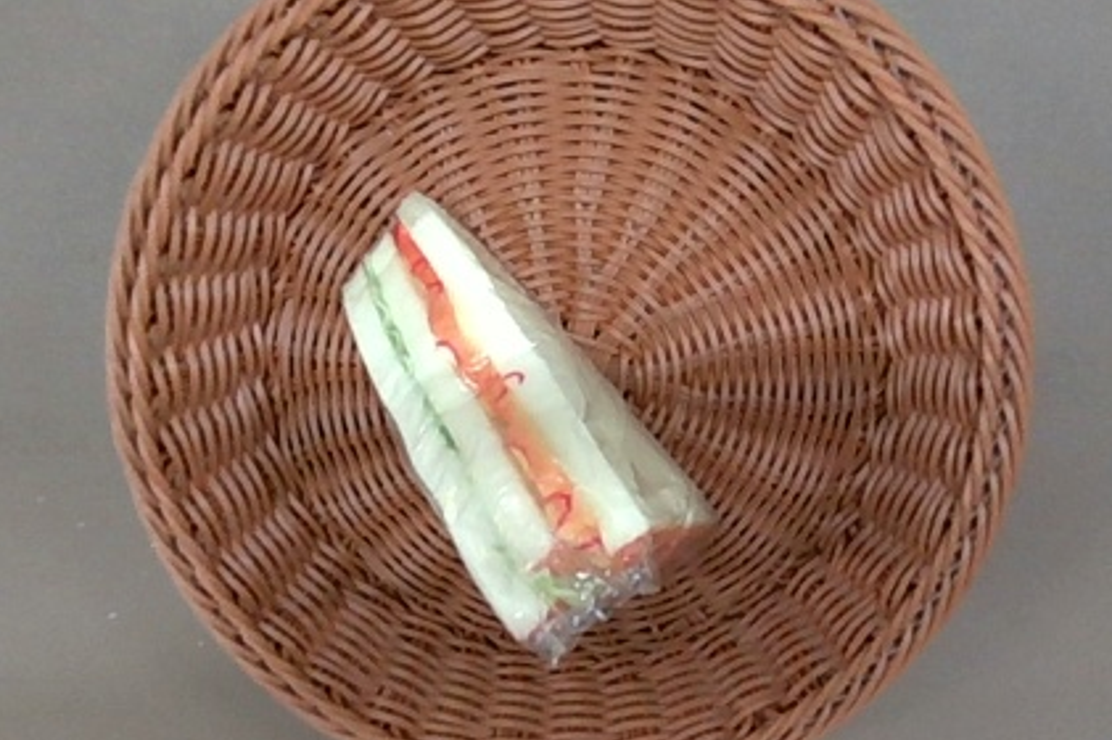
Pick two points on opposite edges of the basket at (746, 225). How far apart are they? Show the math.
Physical span: about 28.6 cm
Edge pixels: (109, 344), (1028, 344)
Span in pixels = 1028 - 109 = 919 px
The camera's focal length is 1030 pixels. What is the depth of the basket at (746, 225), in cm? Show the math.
Depth = focal length * physical span / span in pixels = 1030 * 28.6 / 919 = 32.1 cm
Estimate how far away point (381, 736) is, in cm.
35.6
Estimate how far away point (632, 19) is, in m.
0.321
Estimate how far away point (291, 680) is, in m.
0.351
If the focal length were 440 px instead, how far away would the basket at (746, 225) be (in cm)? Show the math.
Depth = focal length * physical span / span in pixels = 440 * 28.6 / 919 = 13.7 cm
